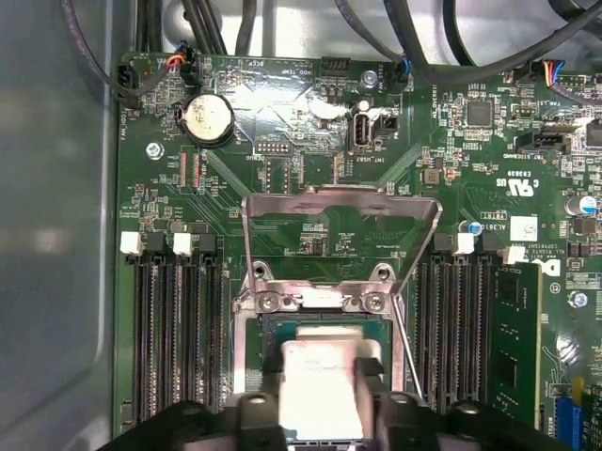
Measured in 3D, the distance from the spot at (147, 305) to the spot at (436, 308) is thirteen centimetres.
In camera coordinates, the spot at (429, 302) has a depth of seventeen centimetres.
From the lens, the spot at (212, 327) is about sixteen centimetres away.
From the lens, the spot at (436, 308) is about seventeen centimetres away.
